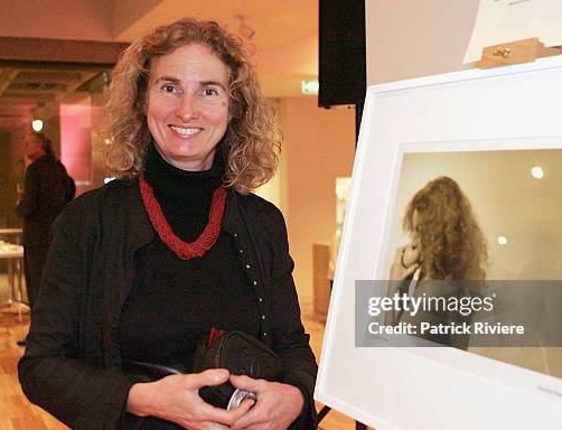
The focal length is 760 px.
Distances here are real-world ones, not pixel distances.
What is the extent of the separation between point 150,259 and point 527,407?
84cm

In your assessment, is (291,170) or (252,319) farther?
(291,170)

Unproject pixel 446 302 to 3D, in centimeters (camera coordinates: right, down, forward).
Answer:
(23, 12, 107)

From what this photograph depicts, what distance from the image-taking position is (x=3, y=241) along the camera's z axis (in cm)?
775

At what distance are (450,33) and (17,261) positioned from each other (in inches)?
265

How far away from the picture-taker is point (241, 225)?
161 centimetres

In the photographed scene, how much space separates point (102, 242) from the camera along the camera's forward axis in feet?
4.87

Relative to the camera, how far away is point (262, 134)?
1710 mm

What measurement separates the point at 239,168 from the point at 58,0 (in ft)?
19.9

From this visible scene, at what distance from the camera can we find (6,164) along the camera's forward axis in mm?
7609

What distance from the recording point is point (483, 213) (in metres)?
1.05

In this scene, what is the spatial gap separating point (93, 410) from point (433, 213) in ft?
2.32

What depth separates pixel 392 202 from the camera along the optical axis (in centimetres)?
119

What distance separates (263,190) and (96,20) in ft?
9.86

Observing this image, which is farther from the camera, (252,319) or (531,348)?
(252,319)

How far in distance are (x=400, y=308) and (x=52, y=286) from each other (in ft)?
2.26

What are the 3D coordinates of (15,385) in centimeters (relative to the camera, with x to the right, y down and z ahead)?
(-190, 122, 544)

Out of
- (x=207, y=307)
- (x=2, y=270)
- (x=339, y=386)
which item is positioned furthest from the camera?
(x=2, y=270)

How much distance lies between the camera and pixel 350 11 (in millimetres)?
2462

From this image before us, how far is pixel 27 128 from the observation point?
770 centimetres

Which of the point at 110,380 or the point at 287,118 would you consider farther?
the point at 287,118

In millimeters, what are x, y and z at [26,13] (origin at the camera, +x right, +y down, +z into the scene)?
(-2314, -1826, 6953)

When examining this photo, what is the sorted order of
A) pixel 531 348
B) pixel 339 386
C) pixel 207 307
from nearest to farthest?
1. pixel 531 348
2. pixel 339 386
3. pixel 207 307
